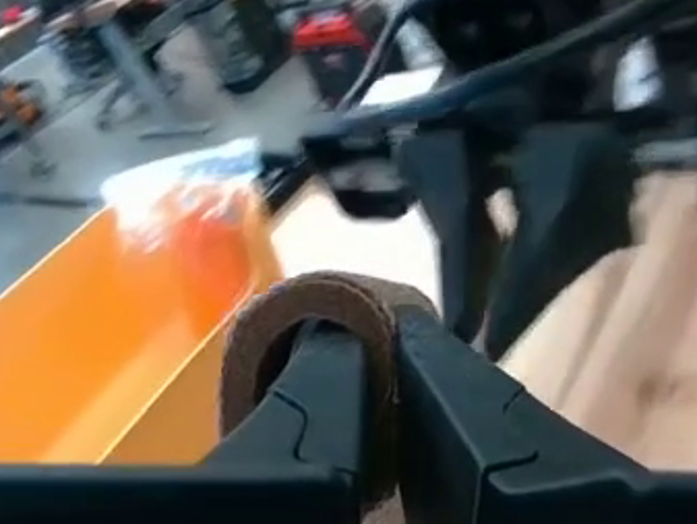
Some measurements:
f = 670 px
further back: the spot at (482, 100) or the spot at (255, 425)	the spot at (482, 100)
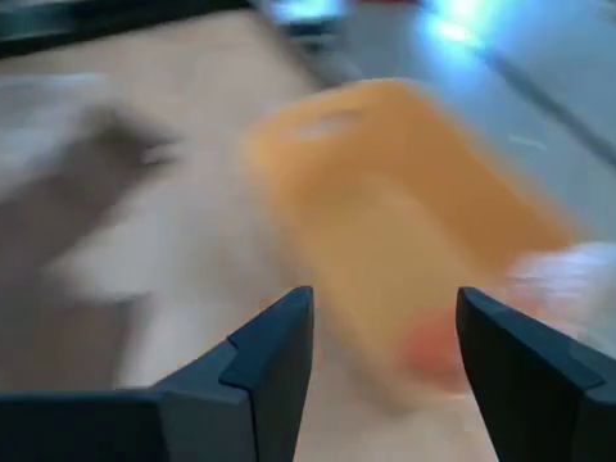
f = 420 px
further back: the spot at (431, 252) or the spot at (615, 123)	the spot at (615, 123)
